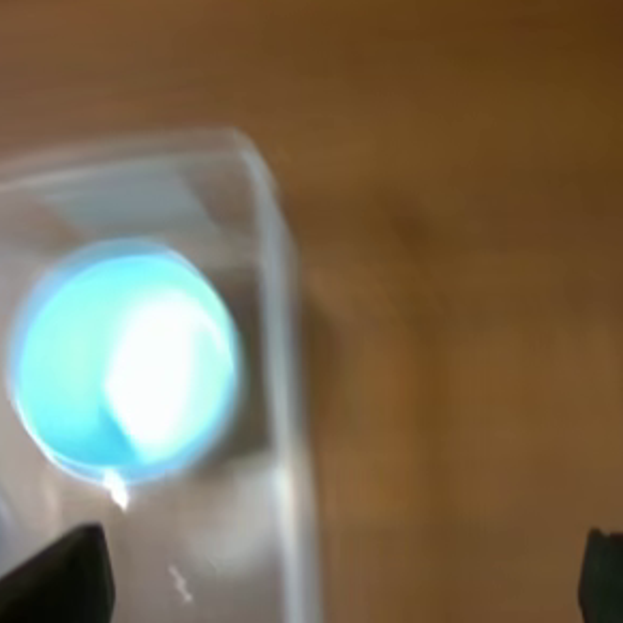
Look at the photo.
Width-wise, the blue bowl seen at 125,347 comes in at 0.125 m.
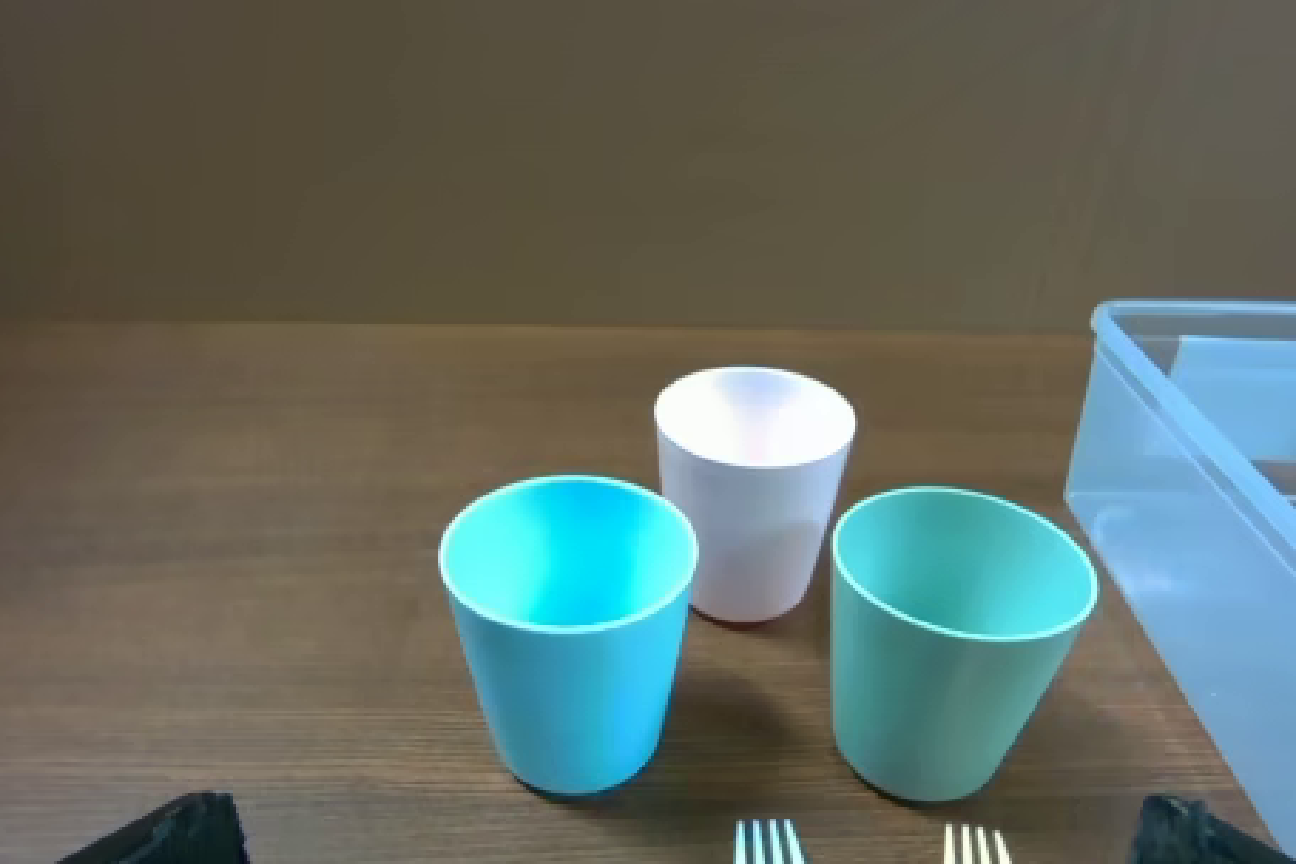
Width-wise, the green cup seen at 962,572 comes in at 0.068 m.
